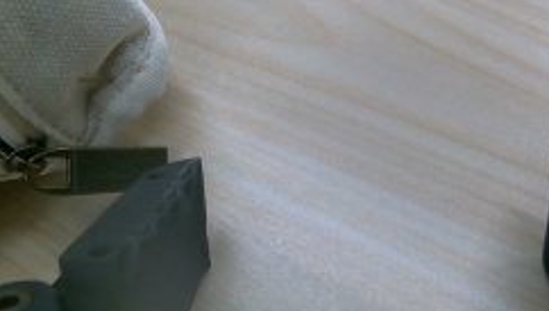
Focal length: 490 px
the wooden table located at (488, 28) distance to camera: 0.17 m
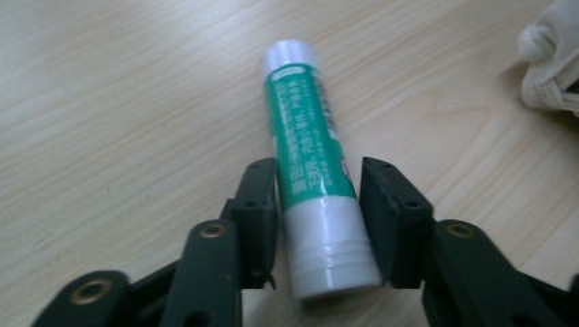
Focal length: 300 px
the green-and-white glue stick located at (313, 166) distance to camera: 0.09 m
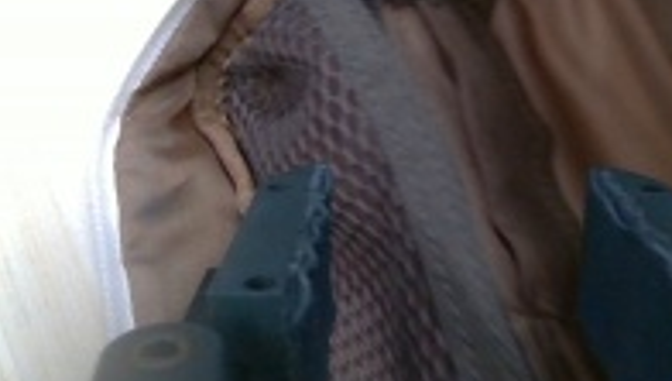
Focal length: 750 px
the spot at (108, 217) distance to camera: 0.17 m
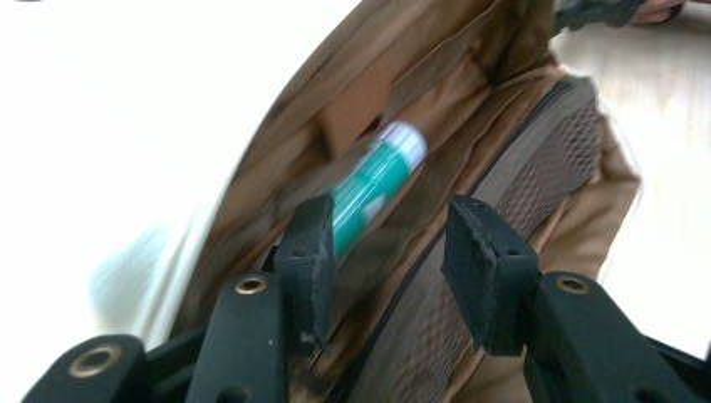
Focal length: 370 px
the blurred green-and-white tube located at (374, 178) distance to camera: 0.16 m
